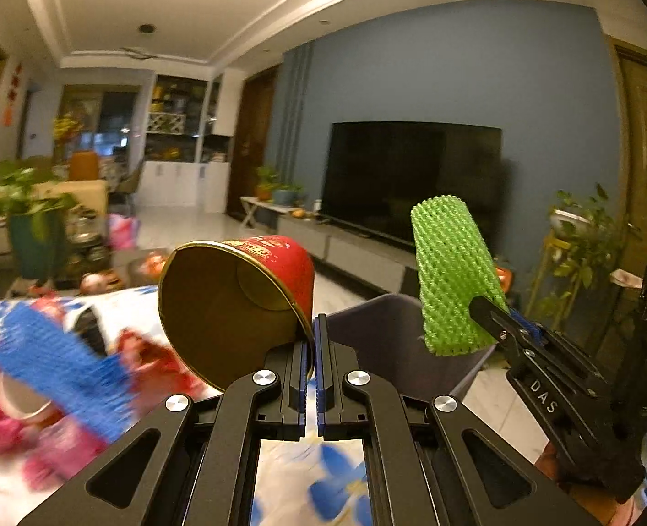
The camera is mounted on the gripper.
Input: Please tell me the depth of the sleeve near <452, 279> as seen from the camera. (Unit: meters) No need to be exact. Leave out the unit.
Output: 0.2
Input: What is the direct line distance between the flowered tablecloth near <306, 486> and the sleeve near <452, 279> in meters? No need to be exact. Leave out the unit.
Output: 0.2
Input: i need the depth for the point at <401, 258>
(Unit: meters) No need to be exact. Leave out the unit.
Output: 1.7
